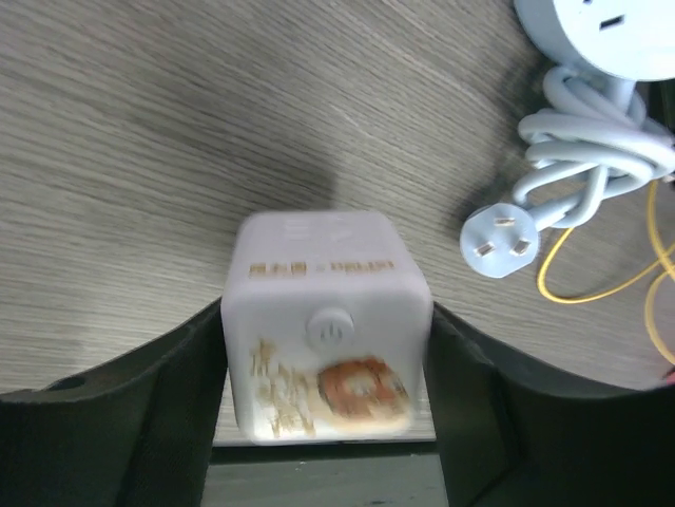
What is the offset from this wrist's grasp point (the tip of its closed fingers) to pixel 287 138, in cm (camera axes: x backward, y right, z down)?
(-0.6, -1.6, -6.2)

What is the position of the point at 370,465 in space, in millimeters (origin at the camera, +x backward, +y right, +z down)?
(-315, 25, 160)

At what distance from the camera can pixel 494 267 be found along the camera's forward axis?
20.2 cm

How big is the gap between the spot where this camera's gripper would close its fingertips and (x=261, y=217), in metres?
0.041

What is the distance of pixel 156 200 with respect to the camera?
0.489 ft

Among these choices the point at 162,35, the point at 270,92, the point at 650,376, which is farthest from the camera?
the point at 650,376

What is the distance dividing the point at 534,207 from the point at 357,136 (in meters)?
0.097

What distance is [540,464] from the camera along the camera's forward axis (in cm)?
6.6

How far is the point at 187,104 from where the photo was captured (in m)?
0.136

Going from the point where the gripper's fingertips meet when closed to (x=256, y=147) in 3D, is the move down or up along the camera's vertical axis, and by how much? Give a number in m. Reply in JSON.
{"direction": "up", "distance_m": 0.058}

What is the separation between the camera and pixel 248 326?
4.18 inches

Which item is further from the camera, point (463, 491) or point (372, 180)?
point (372, 180)

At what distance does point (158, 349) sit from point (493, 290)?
0.691 ft

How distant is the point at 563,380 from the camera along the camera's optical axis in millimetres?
75

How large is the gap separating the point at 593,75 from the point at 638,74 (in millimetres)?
16

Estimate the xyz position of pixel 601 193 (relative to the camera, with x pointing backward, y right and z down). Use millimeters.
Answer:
(-180, 115, -27)

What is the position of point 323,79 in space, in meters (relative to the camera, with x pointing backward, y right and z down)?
(-0.148, -0.005, -0.063)

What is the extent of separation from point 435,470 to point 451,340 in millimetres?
315

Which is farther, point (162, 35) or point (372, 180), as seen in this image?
point (372, 180)

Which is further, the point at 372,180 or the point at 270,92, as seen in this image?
the point at 372,180

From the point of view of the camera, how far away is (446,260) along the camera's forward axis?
22.5 centimetres

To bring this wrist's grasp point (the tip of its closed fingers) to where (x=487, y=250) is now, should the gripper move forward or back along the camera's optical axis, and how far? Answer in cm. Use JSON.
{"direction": "forward", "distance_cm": 4.9}

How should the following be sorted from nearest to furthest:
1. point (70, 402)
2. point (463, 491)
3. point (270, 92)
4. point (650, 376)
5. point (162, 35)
point (70, 402) → point (463, 491) → point (162, 35) → point (270, 92) → point (650, 376)

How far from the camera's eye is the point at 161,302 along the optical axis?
0.172 m

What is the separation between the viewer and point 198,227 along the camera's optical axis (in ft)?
0.527

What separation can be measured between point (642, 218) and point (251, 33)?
278mm

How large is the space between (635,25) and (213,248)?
16.9 centimetres
